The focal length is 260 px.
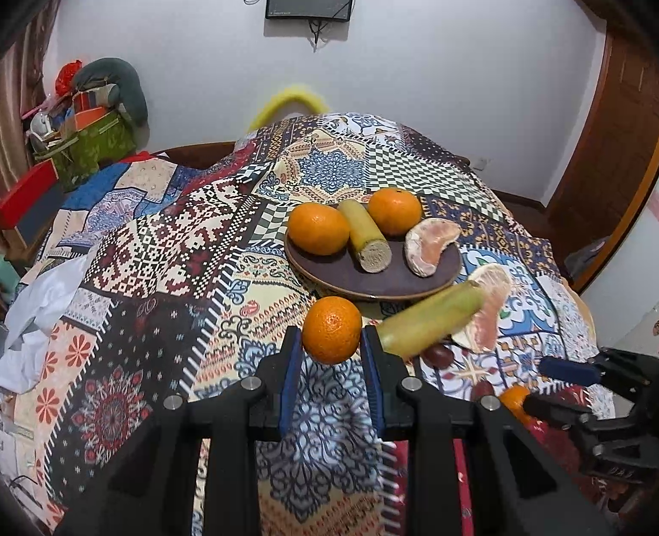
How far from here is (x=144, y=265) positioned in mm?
234

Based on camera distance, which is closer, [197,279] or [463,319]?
[463,319]

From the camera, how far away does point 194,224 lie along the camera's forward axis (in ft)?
0.862

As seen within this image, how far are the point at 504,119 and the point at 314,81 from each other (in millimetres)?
1213

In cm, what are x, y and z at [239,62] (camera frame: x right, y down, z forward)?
(-44.9, -101.8, 95.0)

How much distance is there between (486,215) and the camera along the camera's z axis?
0.393 metres

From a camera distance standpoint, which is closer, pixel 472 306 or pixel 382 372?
pixel 382 372

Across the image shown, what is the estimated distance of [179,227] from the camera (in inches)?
10.34

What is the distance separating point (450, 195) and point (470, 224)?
80mm

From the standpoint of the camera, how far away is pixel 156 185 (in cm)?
65.6

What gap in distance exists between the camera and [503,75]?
987mm

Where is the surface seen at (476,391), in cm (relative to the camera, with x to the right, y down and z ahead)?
(11.3, 9.5, 16.4)

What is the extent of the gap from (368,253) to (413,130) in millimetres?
524

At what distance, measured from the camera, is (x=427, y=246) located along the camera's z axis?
269 mm

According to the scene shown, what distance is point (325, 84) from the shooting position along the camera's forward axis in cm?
110.4

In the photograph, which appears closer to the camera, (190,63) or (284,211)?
(284,211)

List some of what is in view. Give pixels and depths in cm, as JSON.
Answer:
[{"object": "small orange mandarin", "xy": [331, 330], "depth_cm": 11.1}, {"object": "patchwork quilt-covered table", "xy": [170, 257], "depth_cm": 23.6}, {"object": "dark round plate", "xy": [375, 278], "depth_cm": 24.7}]

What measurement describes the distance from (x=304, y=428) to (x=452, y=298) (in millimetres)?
146
